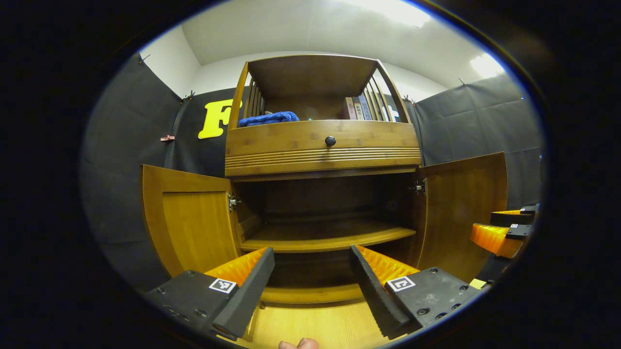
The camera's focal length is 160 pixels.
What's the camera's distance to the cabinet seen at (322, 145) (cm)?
Approx. 36.4 cm
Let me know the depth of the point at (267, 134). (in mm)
Approx. 372 mm
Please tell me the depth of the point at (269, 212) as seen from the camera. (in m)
Approx. 0.724 m
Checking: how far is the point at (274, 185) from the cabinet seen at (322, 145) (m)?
Approx. 0.452 m
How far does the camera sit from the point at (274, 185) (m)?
Approx. 0.745 m
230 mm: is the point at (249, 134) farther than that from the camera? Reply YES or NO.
YES
